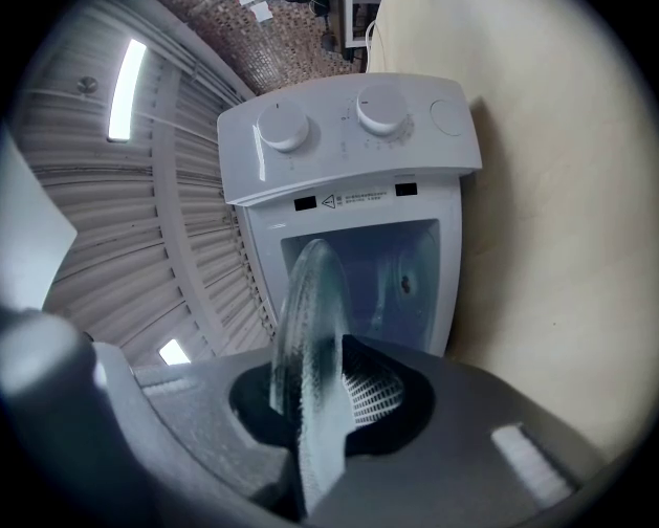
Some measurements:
Query: how far away is the point at <265, 312> from the camera in this shot
(A) 3.2 m (B) 6.9 m
Result: (A) 3.2 m
Query: how far away is the point at <197, 338> from the camera in this shot
(A) 0.9 m (B) 0.5 m (C) 0.3 m (D) 1.6 m
Result: (D) 1.6 m
Query: how far away is the point at <234, 255> from the camera in this shot
(A) 2.5 m (B) 6.7 m (C) 4.1 m (D) 1.5 m
Result: (A) 2.5 m
Query: how far away is the point at <202, 316> from the camera in this shot
(A) 1.0 m (B) 1.5 m (C) 3.5 m (D) 2.3 m
Result: (B) 1.5 m
Query: how far away is the point at <192, 279> from the camera in this shot
(A) 2.1 m (B) 1.4 m
Result: (B) 1.4 m
Query: how far away is the point at <271, 331> from the camera in this shot
(A) 1.8 m (B) 0.9 m (C) 0.5 m (D) 3.3 m
Result: (D) 3.3 m
Query: If I'm looking through this camera, how far away is the point at <233, 335>?
(A) 4.4 m (B) 8.9 m (C) 2.2 m
Result: (C) 2.2 m
